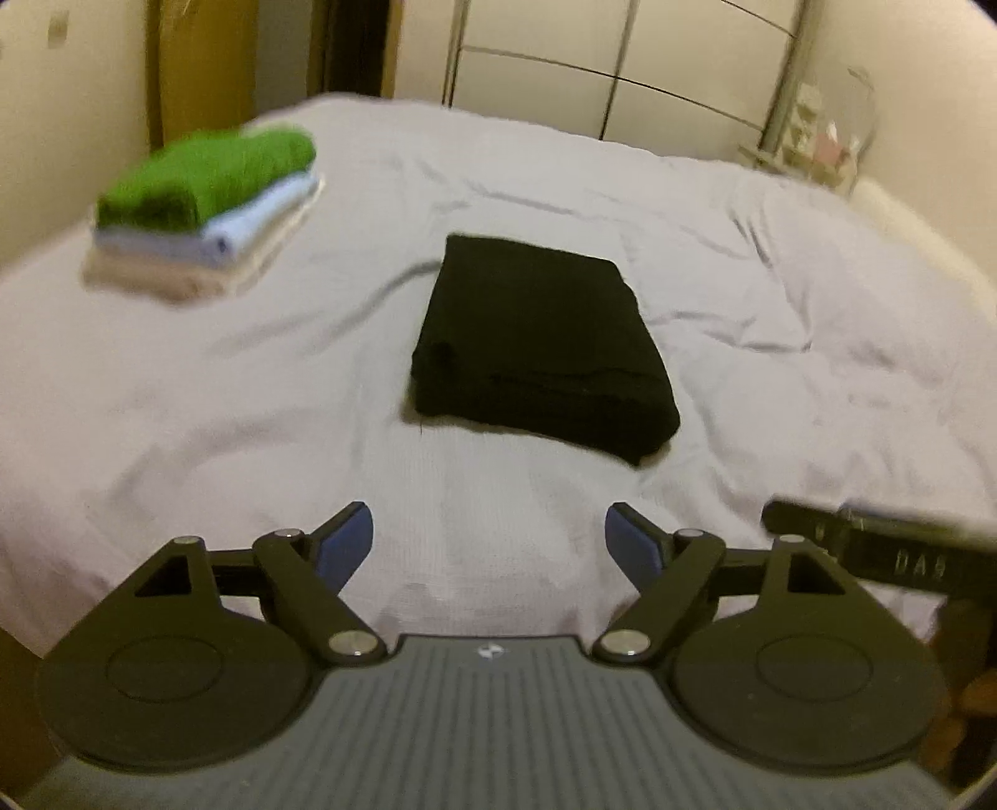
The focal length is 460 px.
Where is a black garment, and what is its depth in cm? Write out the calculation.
Position in the image: (534, 338)
Edges: (425, 316), (665, 372)
Size in the image = √((665 - 425)² + (372 - 316)²) = 246 px
Actual size ≈ 19.7 cm
Depth = focal length × actual size / size in the image = 460 × 19.7 / 246 = 36.8 cm
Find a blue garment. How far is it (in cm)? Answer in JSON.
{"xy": [216, 245], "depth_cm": 38.6}
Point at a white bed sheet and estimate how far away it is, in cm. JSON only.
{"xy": [829, 367], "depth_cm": 54.5}
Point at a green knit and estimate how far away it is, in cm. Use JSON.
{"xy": [202, 176], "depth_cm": 36.2}
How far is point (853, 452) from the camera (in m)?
0.406
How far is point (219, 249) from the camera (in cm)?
39.0
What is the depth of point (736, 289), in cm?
65.3
